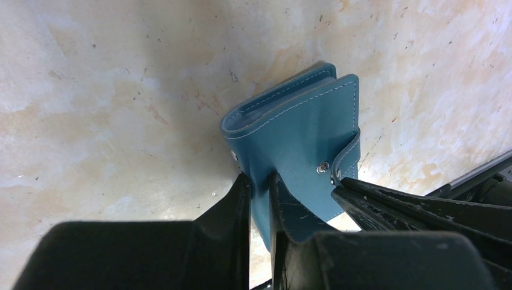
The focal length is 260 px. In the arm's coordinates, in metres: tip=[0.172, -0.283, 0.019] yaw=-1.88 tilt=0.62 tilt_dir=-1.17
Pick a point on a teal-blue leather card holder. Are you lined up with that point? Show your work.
Teal-blue leather card holder: pixel (290, 131)
Where the gripper would land if lowered vertically: (252, 170)
Gap right in the image ≈ 0.013 m
Gap up in the image ≈ 0.031 m
Image right, in the arm's axes = (cos(yaw), sin(yaw)) = (cos(-1.88), sin(-1.88)) = (-0.304, -0.953)
Image up, in the arm's axes = (-sin(yaw), cos(yaw)) = (0.953, -0.304)
Move = gap right × image right + gap up × image up = 0.013 × (-0.304, -0.953) + 0.031 × (0.953, -0.304) = (0.026, -0.022) m
Target = tip + move = (0.172, -0.283) + (0.026, -0.022) = (0.198, -0.305) m
Distance to move = √(0.026² + (-0.022)²) = 0.034 m
Lined up (within 0.02 m)? 0.034 ≥ 0.02, so no
